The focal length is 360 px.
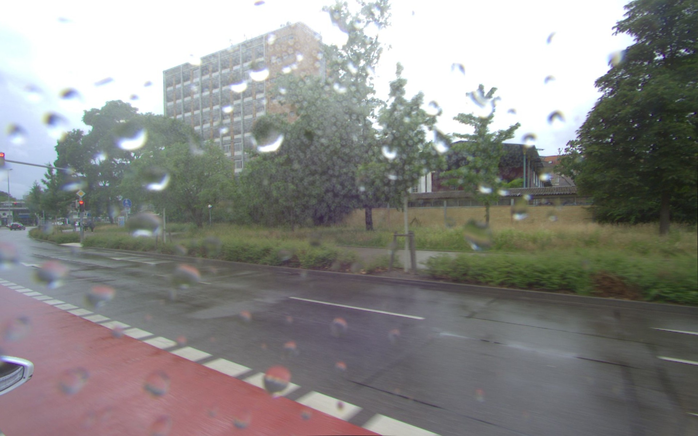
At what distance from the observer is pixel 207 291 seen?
26.8ft

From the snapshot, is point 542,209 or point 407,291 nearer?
point 407,291

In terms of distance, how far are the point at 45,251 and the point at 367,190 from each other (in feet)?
58.5

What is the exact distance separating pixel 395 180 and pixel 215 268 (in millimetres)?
6998

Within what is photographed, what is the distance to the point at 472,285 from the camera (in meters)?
8.44

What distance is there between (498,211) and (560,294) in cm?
2213

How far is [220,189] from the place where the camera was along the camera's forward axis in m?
29.8

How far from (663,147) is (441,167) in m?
11.0

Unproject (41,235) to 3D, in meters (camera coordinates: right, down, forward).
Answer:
(-30.16, 1.08, 34.96)

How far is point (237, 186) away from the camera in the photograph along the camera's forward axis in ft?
107

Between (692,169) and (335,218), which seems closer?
(692,169)

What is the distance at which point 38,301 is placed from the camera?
22.9 feet

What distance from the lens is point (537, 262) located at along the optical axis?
26.3 feet

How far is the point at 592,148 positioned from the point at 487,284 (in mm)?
11660

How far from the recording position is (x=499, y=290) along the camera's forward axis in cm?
805

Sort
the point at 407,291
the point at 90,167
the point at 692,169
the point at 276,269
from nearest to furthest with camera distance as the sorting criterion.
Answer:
the point at 407,291, the point at 276,269, the point at 692,169, the point at 90,167

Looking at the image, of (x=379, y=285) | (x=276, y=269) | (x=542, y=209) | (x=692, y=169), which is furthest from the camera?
(x=542, y=209)

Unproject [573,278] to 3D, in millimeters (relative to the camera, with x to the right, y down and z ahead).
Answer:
(4672, 1074, 7460)

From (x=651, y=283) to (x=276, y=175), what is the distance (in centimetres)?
1842

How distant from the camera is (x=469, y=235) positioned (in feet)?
53.1

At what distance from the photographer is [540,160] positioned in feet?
162

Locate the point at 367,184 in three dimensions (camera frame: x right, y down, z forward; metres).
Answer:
(1.08, -2.36, 21.59)

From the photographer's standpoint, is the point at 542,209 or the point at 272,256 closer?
the point at 272,256
